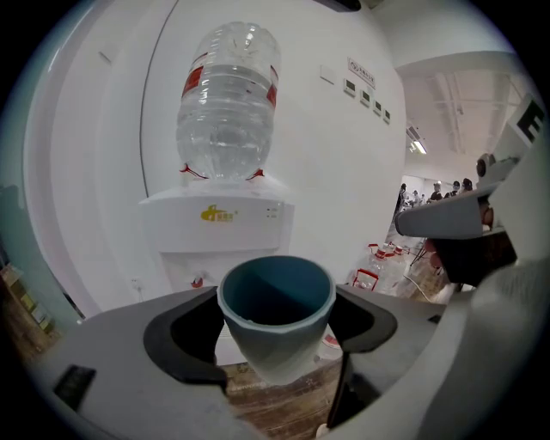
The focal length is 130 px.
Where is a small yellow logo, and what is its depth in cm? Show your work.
Position in the image: (212, 214)
Endpoints: (202, 212), (233, 214)
Size in pixels = sqrt((233 - 202)^2 + (214 - 212)^2) = 31 px
Actual size ≈ 5.4 cm
Depth = focal length * actual size / size in pixels = 130 * 5.4 / 31 = 22.6 cm
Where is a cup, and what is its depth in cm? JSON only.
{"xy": [276, 302], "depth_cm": 10.2}
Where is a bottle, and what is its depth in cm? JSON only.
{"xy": [226, 113], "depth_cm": 20.1}
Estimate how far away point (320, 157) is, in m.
0.56
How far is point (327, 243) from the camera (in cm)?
75.4
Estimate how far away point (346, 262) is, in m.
0.90
